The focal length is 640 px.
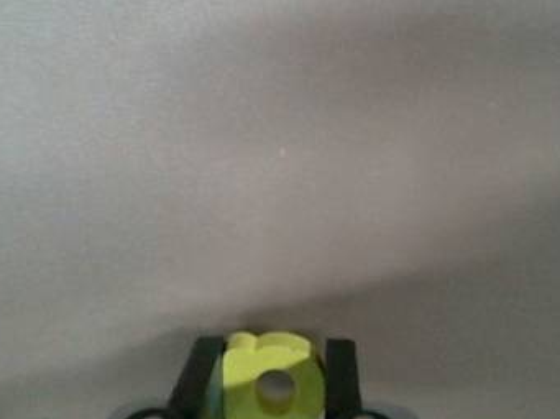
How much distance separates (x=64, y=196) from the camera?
0.170 meters

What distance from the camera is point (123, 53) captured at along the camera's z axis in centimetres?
15.7

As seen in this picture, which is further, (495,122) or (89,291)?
(89,291)

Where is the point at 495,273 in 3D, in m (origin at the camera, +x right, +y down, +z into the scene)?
(0.057, 0.017, 0.167)

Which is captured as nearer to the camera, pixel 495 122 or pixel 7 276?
pixel 495 122

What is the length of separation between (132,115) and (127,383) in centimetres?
7.6

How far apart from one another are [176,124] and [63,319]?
0.064m

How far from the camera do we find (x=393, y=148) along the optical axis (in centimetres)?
15.9

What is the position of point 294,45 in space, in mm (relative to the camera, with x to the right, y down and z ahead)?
(4, -40, 153)

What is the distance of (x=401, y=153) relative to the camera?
0.159 meters

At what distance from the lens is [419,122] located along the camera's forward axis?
15.6 centimetres

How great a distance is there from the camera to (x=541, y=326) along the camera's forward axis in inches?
6.72

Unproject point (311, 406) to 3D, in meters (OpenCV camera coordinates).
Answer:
(0.008, 0.047, 0.158)

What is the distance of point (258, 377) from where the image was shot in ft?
0.517

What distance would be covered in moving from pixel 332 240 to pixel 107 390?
7.7 cm

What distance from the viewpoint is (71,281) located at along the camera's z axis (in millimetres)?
177

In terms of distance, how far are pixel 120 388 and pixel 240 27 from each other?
10.6 cm

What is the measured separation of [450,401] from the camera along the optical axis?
180mm

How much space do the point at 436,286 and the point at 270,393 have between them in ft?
0.167

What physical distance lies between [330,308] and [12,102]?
98 mm
